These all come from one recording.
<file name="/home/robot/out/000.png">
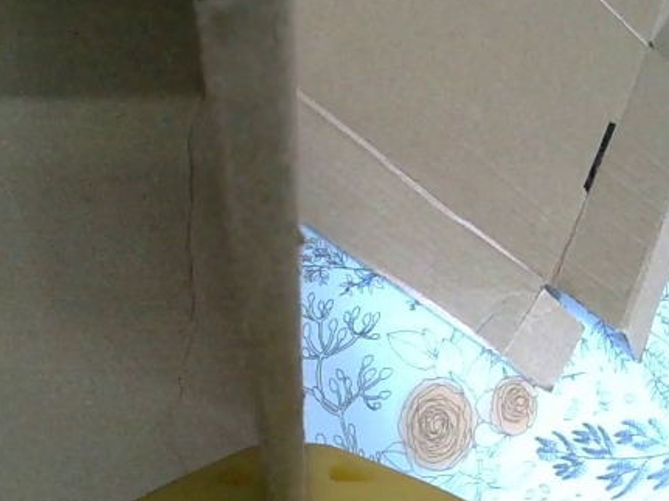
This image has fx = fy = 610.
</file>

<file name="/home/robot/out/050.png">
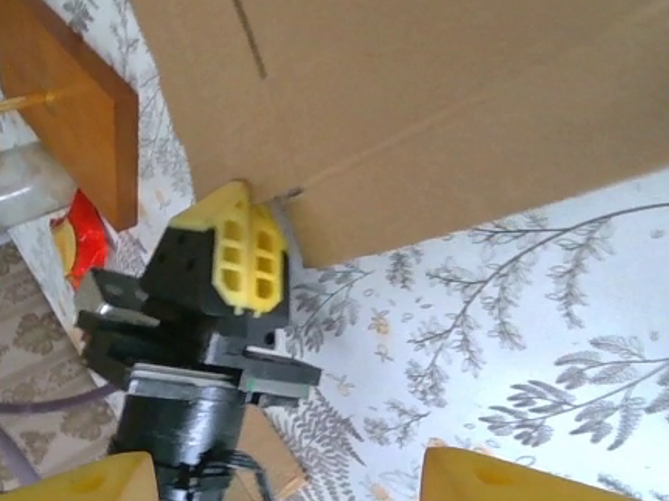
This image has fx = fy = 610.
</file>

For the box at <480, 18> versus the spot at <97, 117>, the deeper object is the spot at <97, 117>.
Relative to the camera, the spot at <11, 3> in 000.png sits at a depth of 15.9 centimeters.
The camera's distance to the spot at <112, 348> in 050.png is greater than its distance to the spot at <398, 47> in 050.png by 3.9 centimeters.
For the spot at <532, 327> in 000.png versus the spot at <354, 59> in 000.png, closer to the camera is the spot at <354, 59> in 000.png.
